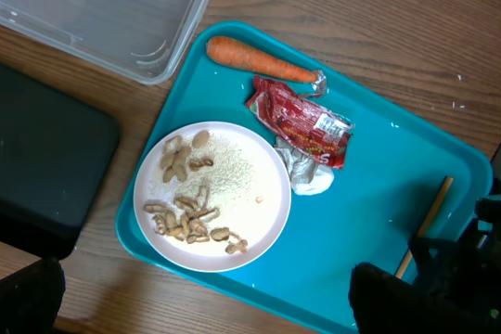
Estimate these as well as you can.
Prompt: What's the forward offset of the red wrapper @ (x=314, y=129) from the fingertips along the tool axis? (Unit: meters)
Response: 0.263 meters.

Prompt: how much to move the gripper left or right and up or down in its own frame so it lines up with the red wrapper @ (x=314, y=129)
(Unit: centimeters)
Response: Right by 12.5 centimeters and down by 4.2 centimeters.

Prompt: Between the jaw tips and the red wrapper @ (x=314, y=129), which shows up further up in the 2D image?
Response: The red wrapper @ (x=314, y=129).

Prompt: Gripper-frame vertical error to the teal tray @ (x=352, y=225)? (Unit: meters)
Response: Down by 0.170 meters.

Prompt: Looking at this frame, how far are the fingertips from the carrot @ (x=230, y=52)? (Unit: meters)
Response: 0.273 meters.

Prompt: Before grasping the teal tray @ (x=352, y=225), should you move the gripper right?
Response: Yes.

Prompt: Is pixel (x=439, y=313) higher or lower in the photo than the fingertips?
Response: Lower.

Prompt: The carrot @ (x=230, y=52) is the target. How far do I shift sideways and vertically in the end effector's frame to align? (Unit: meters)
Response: Right by 0.024 meters and up by 0.042 meters.

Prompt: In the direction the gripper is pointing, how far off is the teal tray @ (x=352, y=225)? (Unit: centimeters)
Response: 25.0 centimeters.

